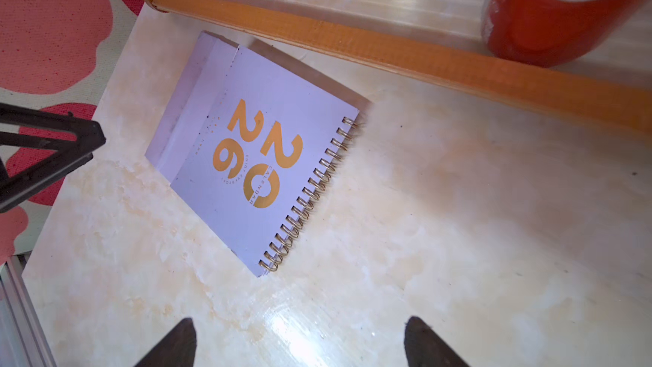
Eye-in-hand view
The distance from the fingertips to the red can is seventeen centimetres.
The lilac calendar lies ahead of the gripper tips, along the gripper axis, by fifteen centimetres.
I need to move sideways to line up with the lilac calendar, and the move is three centimetres left.
